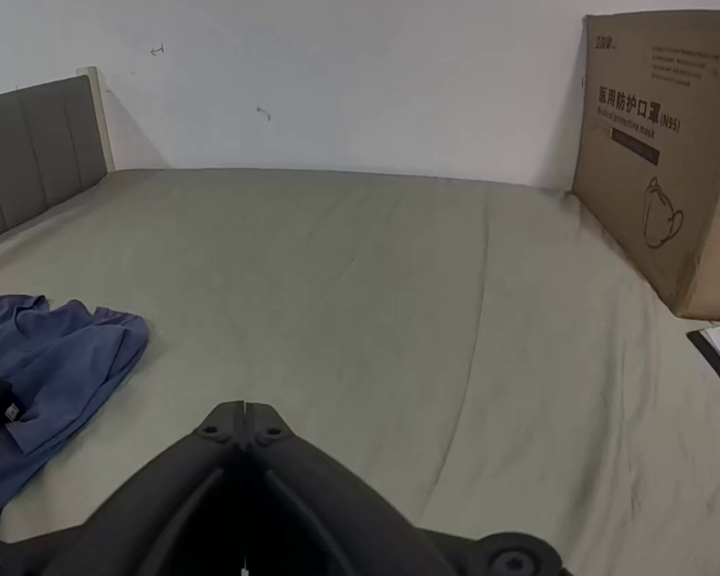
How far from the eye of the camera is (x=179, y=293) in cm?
53.9

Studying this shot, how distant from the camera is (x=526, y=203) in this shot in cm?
93.0

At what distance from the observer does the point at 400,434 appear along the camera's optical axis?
377 millimetres

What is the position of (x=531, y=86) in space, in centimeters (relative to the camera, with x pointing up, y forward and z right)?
(51.6, 93.8, 50.4)

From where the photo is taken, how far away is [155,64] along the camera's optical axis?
3.089 feet

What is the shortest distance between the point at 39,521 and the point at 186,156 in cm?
113.0

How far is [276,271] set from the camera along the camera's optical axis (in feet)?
2.011

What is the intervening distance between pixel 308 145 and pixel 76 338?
86.8 centimetres

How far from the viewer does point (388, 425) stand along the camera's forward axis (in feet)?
1.264

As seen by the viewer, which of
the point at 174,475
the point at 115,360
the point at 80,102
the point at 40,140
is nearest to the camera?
the point at 174,475

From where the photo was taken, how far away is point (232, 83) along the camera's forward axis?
0.979 metres

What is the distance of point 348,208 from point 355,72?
0.417 m

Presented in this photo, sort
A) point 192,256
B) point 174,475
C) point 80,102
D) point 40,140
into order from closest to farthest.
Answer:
point 174,475 → point 192,256 → point 40,140 → point 80,102

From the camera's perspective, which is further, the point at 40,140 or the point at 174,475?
the point at 40,140

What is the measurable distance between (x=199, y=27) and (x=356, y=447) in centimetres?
112.7

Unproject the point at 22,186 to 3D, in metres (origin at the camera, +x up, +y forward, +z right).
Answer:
(0.257, 0.728, -0.872)

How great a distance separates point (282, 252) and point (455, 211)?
41.5cm

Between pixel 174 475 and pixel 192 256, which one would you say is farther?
pixel 192 256

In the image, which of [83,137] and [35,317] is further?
[83,137]

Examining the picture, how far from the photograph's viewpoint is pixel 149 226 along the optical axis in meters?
0.732

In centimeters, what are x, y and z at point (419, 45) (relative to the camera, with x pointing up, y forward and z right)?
(61.8, 90.4, 19.5)

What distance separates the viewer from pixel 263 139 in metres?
1.069

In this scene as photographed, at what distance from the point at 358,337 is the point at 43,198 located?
0.971 meters
